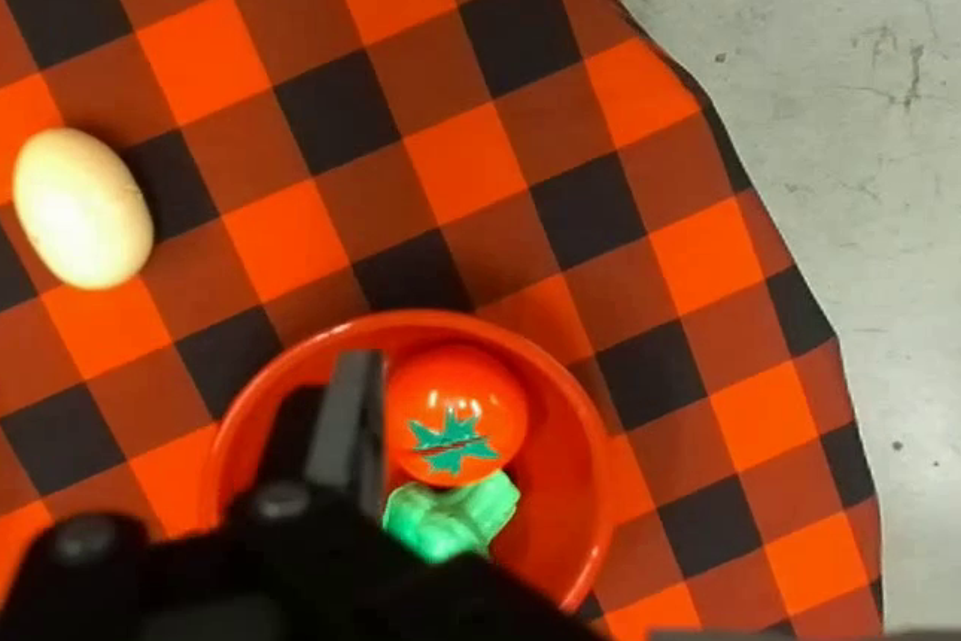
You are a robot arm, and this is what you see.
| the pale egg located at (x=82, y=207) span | 63 mm |
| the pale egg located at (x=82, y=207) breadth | 44 mm |
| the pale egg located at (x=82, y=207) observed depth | 401 mm |
